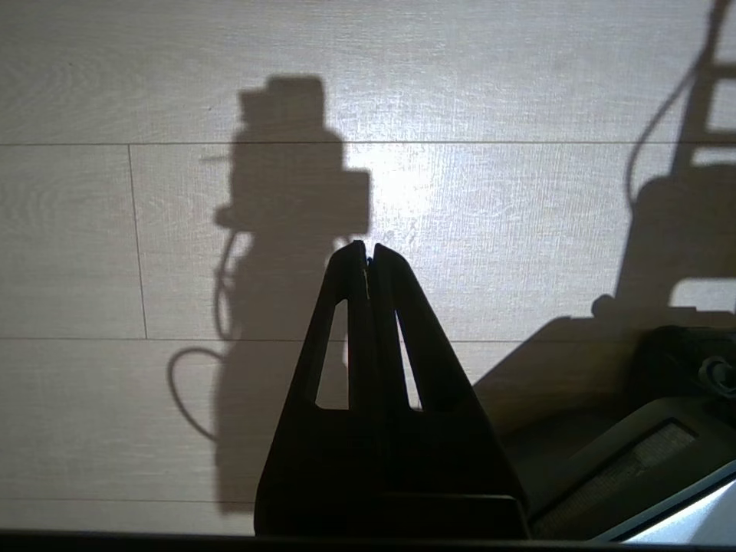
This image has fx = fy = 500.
What's the range from the camera to point (10, 37)?
(A) 849 mm
(B) 3319 mm
(C) 429 mm
(D) 1679 mm
=> C
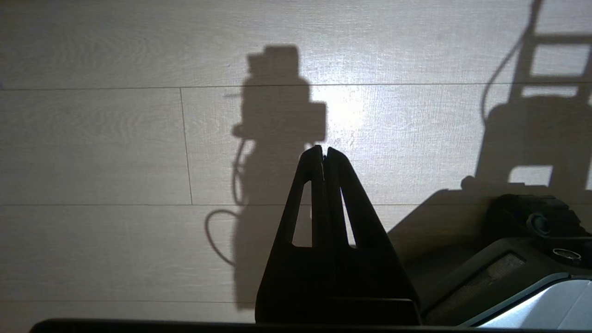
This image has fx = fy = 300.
What's the range from the camera to point (280, 96)?
(A) 220 mm
(B) 102 mm
(C) 476 mm
(D) 47 mm
=> C
